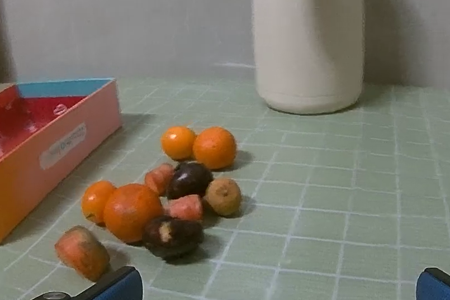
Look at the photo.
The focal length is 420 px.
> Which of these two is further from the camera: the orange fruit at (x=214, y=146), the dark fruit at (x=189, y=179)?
orange fruit
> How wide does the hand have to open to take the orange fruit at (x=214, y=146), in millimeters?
38
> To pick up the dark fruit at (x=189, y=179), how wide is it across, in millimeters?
27
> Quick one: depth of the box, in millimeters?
300
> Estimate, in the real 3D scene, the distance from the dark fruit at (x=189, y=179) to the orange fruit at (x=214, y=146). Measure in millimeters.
63
